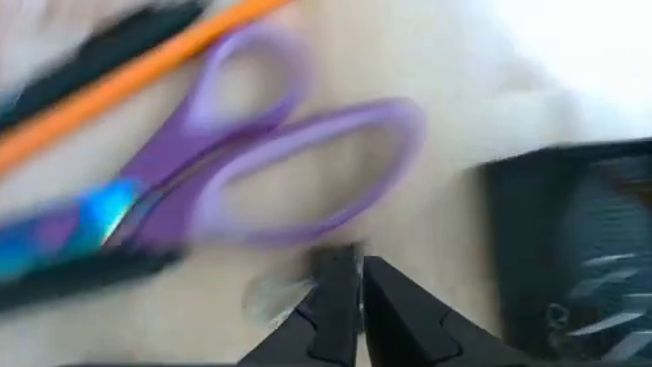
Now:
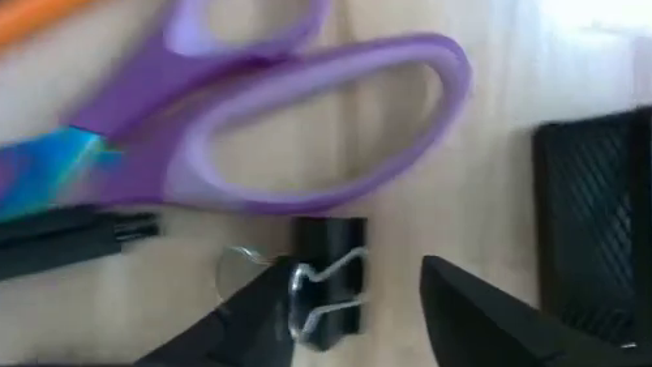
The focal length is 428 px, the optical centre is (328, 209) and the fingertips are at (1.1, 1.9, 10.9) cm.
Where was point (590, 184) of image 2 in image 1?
[527, 205]
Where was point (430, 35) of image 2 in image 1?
[387, 101]
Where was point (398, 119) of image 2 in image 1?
[366, 165]
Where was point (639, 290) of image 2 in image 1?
[574, 292]
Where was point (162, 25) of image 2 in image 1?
[183, 108]
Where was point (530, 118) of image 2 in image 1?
[473, 158]
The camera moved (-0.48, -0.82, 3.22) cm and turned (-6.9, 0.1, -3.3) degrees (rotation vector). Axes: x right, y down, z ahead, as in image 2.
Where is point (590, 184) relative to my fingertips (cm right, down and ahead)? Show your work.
Match in image 1: (527, 205)
Lens distortion: small
Without the rotation = (527, 205) rotated by (6.9, -0.1, 3.3) degrees = (529, 165)
Shift in x = 529 − 590 = -61 px
Pixels from centre = 529 − 328 = 201 px
Depth = (focal length × move right − pixels from centre × move ahead) / shift = (428 × (-0.48) − 201 × 3.22) / (-61) = (-205.44 − 647.22) / (-61) = -852.66 / (-61) = 14.0 cm
Right of the camera = (x − centre x) × depth / focal length = (590 − 328) × 14.0 / 428 = 8.6 cm
Down from the camera = (y − centre y) × depth / focal length = (184 − 209) × 14.0 / 428 = -0.8 cm
From the fingertips = (right, down, depth) − fingertips = (8.6, -0.8, 14.0) − (1.1, 1.9, 10.9) = (7.5, -2.7, 3.1) cm
Is that point where the fingertips would close? no
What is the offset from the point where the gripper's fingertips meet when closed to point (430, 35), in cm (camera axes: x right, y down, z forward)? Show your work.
Match in image 1: (387, 101)
Lens distortion: small
Without the rotation = (387, 101) rotated by (6.9, -0.1, 3.3) degrees = (396, 48)
Shift in x = 396 − 430 = -34 px
Pixels from centre = 396 − 328 = 68 px
Depth = (focal length × move right − pixels from centre × move ahead) / shift = (428 × (-0.48) − 68 × 3.22) / (-34) = (-205.44 − 218.96) / (-34) = -424.4 / (-34) = 12.5 cm
Right of the camera = (x − centre x) × depth / focal length = (430 − 328) × 12.5 / 428 = 3.0 cm
Down from the camera = (y − centre y) × depth / focal length = (35 − 209) × 12.5 / 428 = -5.1 cm
From the fingertips = (right, down, depth) − fingertips = (3.0, -5.1, 12.5) − (1.1, 1.9, 10.9) = (1.9, -7.0, 1.6) cm
Is that point where the fingertips would close? no
